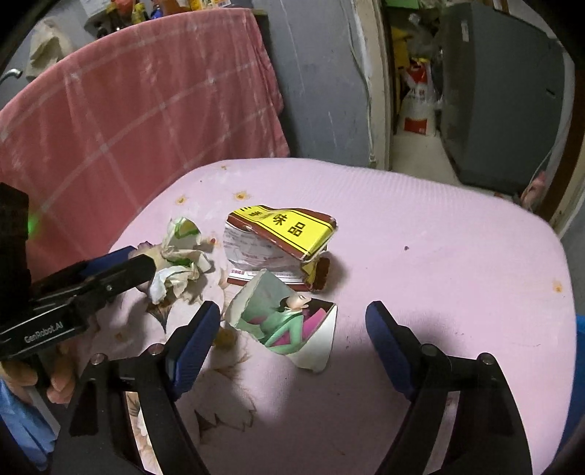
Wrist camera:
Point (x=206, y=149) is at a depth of 0.333 m.
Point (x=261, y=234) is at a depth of 0.104 m.
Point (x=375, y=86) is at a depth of 0.406 m.
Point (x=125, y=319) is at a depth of 0.136 m.
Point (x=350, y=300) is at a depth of 0.120 m.
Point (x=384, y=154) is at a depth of 0.560 m.
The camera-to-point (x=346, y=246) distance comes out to 0.144 m.
